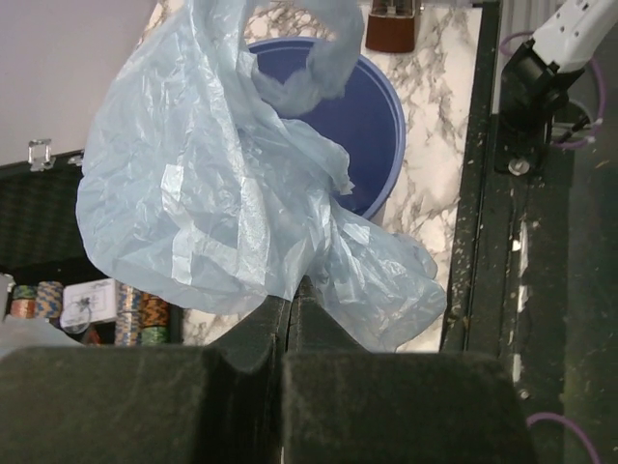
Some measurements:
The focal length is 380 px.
Question: Is the spot at (x=32, y=178) set back farther from the camera than the spot at (x=272, y=128)? Reply YES or NO.
Answer: YES

Question: Distance, the spot at (x=438, y=253) to the spot at (x=32, y=178)? Use a full sentence.
Answer: The distance separating the spot at (x=438, y=253) and the spot at (x=32, y=178) is roughly 55.1 centimetres.

Question: In this picture, how far from the camera is the spot at (x=27, y=185)? Use a full sentence.
Answer: Seen from the camera, the spot at (x=27, y=185) lies at a depth of 46.4 centimetres.

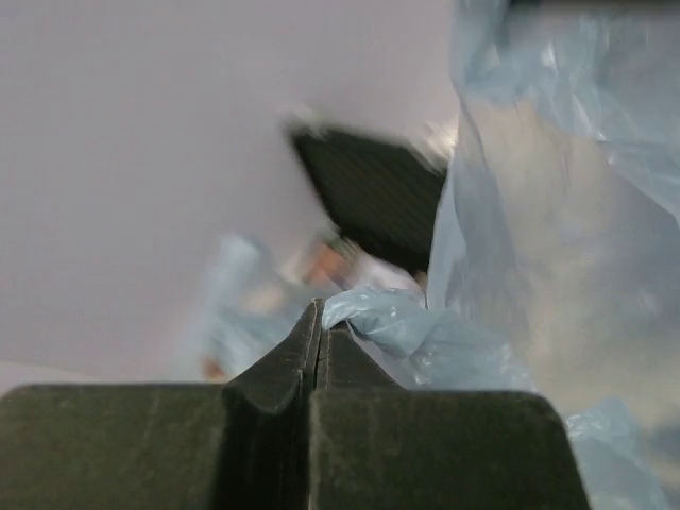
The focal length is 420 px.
Question: Is the spot at (x=570, y=459) set back farther from the camera than the spot at (x=106, y=138)? Reply YES or NO.
Answer: NO

Question: Distance, the spot at (x=138, y=228) to the spot at (x=106, y=138)? Use a full sentence.
Answer: The distance separating the spot at (x=138, y=228) and the spot at (x=106, y=138) is roughly 13.6 centimetres.

Question: In this picture, how far from the camera is the spot at (x=187, y=36)? Use a full sentence.
Answer: Seen from the camera, the spot at (x=187, y=36) lies at a depth of 45.3 centimetres.

